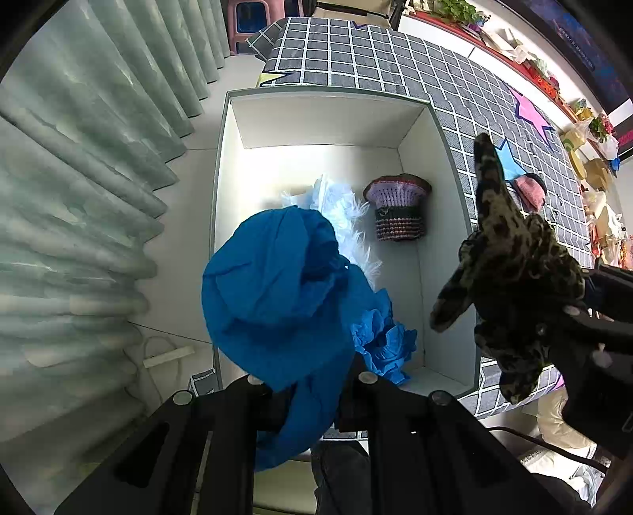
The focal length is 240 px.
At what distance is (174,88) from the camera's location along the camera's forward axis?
630 millimetres

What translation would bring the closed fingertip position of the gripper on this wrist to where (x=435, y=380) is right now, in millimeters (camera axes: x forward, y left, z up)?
(66, -122, -73)

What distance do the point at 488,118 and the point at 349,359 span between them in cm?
52.1

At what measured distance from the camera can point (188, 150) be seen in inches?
33.19

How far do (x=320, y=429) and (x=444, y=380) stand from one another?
0.184 m

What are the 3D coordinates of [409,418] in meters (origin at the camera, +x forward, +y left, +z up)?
(0.062, -0.031, -0.047)

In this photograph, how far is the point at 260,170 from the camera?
0.264 metres

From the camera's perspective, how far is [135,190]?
0.598 metres

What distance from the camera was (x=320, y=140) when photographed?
10.35 inches

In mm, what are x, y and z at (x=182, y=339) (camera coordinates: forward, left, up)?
(751, 455, -245)

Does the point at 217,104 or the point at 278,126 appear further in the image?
the point at 217,104

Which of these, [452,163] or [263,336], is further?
[452,163]

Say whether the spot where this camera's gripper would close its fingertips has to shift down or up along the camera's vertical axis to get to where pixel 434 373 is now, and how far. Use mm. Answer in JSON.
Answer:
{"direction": "down", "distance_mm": 74}

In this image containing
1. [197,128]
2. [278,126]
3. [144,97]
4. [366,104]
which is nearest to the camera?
[366,104]

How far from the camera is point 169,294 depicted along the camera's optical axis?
771mm

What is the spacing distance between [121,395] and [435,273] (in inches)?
42.03

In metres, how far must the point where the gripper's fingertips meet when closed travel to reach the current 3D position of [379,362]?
0.098

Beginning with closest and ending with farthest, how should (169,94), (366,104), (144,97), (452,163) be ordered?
(452,163) → (366,104) → (144,97) → (169,94)

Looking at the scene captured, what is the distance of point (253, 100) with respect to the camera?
0.185 meters

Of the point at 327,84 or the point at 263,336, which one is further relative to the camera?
the point at 327,84

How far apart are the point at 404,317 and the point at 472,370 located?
0.104 m

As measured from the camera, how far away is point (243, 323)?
0.205 ft

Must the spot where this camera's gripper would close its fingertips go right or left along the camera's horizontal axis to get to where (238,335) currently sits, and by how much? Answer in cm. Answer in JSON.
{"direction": "left", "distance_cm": 1.9}

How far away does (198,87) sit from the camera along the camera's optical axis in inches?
30.69

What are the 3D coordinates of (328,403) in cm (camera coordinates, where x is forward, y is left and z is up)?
(7.0, -0.6, -4.3)

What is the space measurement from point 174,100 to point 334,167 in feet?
2.766

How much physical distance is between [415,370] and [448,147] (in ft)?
0.773
